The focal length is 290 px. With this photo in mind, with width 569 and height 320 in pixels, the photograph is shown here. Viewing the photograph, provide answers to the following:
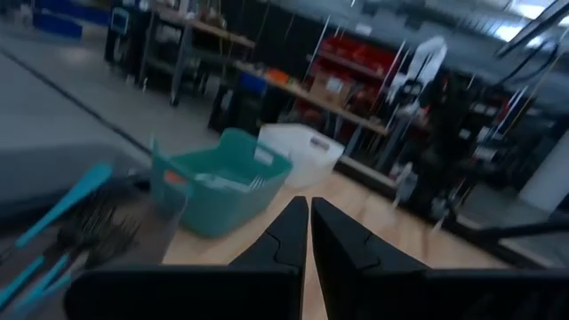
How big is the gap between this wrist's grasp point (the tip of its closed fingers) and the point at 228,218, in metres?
0.257

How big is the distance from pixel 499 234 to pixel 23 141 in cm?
247.1

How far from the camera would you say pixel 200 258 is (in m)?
0.322

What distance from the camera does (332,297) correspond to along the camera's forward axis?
7.8 centimetres

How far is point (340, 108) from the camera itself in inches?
111.95

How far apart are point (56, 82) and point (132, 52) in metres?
1.117

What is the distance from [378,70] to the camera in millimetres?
3848

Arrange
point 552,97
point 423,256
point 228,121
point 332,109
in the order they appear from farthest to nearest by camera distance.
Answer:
point 552,97
point 228,121
point 332,109
point 423,256

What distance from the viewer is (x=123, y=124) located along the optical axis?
2.592m

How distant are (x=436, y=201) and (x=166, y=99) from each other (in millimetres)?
3685

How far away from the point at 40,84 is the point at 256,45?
8.491 ft

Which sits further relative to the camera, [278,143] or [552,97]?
[552,97]

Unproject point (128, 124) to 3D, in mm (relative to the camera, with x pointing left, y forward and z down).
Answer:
(1448, 2621, -348)

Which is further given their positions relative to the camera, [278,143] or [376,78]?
[376,78]

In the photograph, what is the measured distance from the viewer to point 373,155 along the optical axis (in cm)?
353.7

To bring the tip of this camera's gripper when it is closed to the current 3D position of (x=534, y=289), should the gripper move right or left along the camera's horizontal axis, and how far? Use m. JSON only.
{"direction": "right", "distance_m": 0.021}

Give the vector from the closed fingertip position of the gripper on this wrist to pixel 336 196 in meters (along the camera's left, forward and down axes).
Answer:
(-0.099, 0.519, 0.053)

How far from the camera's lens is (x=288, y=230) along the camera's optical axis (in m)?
0.076

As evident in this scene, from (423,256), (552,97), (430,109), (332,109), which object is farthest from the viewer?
(552,97)

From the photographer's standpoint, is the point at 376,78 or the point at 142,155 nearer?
the point at 142,155

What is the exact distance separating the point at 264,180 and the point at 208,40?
3875mm

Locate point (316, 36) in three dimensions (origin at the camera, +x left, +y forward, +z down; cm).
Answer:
(-40.9, 396.3, -174.1)

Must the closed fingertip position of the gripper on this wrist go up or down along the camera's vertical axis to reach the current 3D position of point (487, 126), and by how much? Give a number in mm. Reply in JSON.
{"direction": "up", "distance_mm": 85}

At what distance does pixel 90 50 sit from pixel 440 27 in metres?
5.307

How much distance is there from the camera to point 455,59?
13.372 ft

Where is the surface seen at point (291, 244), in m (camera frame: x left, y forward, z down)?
(-0.001, 0.068, 0.019)

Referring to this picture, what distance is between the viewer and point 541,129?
3.732 m
